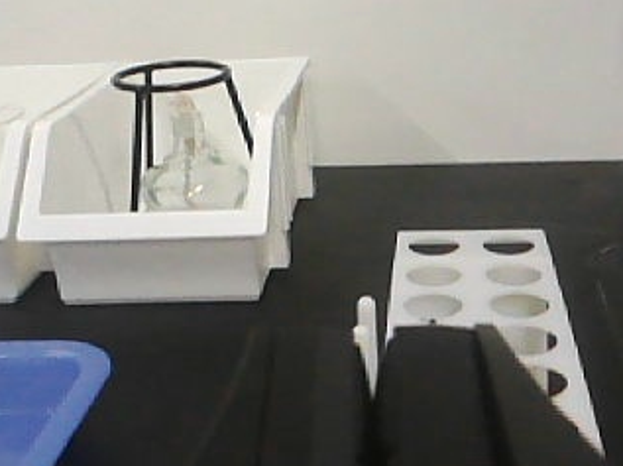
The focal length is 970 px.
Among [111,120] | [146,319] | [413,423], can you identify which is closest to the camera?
[413,423]

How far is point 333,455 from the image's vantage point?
9.2 centimetres

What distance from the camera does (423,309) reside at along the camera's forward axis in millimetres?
385

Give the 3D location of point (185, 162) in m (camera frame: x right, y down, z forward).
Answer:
(-0.087, -0.049, 0.675)

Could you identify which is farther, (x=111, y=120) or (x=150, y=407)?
(x=111, y=120)

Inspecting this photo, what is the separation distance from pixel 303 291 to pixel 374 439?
0.532m

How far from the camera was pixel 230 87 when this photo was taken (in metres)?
0.669

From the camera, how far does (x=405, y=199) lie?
770mm

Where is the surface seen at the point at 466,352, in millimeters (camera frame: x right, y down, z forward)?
(17, 13, 110)

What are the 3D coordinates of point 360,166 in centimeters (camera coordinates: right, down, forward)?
(4.3, -5.8, 85.6)

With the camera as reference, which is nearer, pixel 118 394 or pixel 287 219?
pixel 118 394

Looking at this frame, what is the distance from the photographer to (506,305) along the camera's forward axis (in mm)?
381

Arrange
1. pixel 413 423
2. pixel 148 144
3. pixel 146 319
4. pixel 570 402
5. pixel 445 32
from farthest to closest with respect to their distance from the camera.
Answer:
1. pixel 445 32
2. pixel 148 144
3. pixel 146 319
4. pixel 570 402
5. pixel 413 423

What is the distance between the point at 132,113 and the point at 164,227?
7.00 inches

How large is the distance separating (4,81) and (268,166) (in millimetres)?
326

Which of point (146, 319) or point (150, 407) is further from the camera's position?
point (146, 319)

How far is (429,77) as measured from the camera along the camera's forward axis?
82.1 centimetres

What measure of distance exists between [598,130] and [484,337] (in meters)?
0.744

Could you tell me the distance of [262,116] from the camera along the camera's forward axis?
60.6 centimetres

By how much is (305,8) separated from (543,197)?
0.256m

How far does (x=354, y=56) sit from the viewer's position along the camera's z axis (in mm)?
824

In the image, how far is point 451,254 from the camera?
0.430m

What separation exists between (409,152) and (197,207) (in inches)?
9.58
